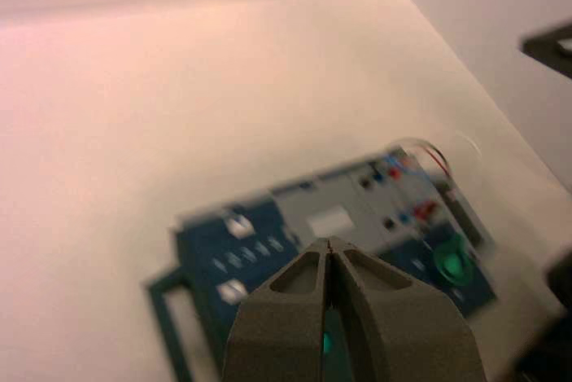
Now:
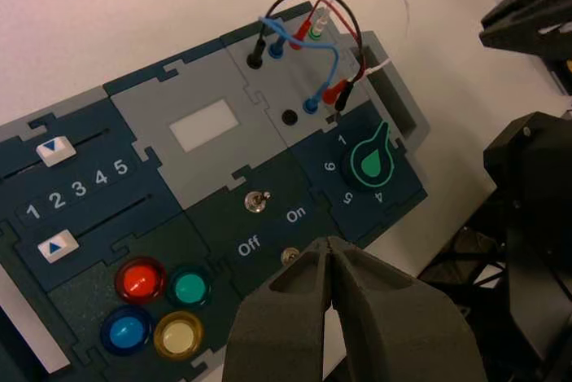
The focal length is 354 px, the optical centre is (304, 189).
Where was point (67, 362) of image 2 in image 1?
out of view
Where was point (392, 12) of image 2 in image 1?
[456, 159]
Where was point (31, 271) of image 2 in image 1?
[212, 306]
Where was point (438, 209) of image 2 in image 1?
[505, 323]
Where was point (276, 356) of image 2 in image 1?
on the gripper
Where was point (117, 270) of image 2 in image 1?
hidden
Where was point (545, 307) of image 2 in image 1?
out of view
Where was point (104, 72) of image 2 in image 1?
[254, 183]
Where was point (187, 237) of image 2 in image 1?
hidden
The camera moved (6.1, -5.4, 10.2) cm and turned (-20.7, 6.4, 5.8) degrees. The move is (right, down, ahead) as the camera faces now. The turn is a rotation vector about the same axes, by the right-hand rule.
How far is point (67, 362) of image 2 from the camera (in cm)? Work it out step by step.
In image 1: out of view, so can't triangulate
Estimated depth: about 24.8 cm
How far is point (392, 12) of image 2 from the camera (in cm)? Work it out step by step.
In image 1: (456, 159)
Lens distortion: small
With the camera's turn undone = (456, 159) rotated by (20.7, -6.4, -5.8) degrees = (414, 9)
Disparity in x = 414 - 392 = 22 px
Pixels from centre = 414 - 304 = 110 px
Depth = (focal length * move right - pixels from centre * move ahead) / disparity = (354 * 6.1 - 110 * 10.2) / 22 = (2159.4 - 1122) / 22 = 1037.4 / 22 = 47.2 cm
